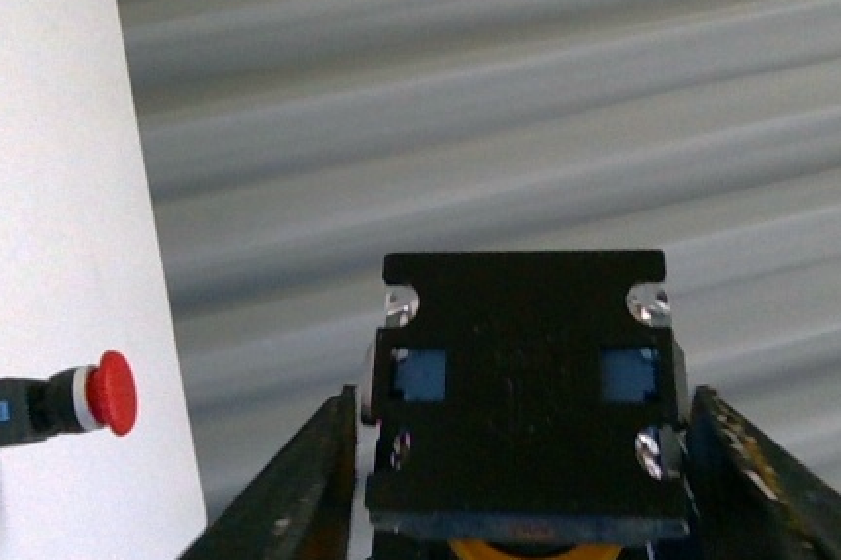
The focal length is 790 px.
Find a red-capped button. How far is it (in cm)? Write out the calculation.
Pixel: (112, 384)
Edge pixels: (111, 351), (111, 429)
Size in the image = 429 - 351 = 78 px
True size ~ 3.5 cm
Distance from the camera = focal length * true size / size in the image = 790 * 3.5 / 78 = 35.4 cm
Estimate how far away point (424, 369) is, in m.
0.09
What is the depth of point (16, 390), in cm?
33.5
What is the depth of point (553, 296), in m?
0.10
